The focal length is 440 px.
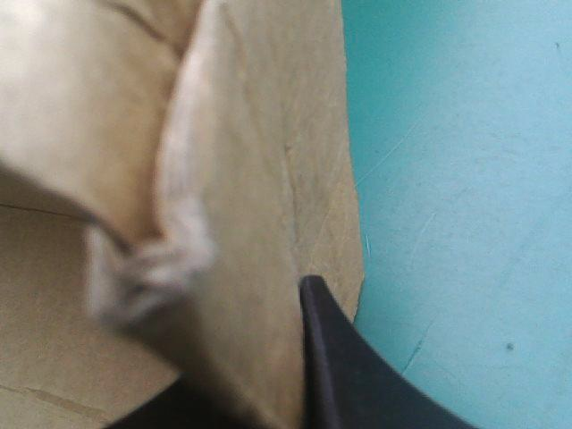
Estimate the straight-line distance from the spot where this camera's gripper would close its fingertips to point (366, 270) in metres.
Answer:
0.10

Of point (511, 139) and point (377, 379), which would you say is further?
point (511, 139)

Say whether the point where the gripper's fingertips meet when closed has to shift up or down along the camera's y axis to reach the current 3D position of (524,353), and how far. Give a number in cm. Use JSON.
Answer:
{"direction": "down", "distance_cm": 3.3}

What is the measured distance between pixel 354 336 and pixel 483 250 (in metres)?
0.14

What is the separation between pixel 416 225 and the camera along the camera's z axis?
0.22 m

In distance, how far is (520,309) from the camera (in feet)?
0.61

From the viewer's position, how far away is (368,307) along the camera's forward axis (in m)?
0.21

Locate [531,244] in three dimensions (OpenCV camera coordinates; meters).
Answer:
(0.109, 0.022, 0.197)

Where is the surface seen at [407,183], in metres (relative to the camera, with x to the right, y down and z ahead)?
(0.063, -0.005, 0.225)

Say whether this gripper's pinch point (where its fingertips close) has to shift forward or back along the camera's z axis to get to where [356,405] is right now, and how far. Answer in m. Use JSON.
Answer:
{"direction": "back", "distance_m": 0.057}

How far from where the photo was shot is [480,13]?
259 mm

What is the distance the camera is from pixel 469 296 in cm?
19.6

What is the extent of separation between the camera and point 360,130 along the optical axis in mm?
247

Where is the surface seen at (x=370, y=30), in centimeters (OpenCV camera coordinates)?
(5.3, -10.2, 27.7)

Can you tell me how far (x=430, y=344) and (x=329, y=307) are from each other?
113 millimetres

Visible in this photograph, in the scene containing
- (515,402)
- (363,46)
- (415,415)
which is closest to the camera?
(415,415)

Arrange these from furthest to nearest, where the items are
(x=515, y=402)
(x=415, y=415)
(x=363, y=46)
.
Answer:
(x=363, y=46), (x=515, y=402), (x=415, y=415)

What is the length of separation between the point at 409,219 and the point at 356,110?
74 millimetres

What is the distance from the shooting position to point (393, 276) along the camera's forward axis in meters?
0.21

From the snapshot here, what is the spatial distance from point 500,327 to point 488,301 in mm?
11

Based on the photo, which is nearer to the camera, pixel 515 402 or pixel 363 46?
pixel 515 402

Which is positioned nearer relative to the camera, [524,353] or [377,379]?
[377,379]

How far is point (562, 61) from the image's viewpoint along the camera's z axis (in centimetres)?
22.8

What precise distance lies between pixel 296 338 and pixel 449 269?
13.5 cm

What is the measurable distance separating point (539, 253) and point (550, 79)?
93 mm

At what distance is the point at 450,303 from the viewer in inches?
7.74

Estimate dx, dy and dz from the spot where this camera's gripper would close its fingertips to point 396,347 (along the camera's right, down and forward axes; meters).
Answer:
(0.048, 0.036, 0.073)
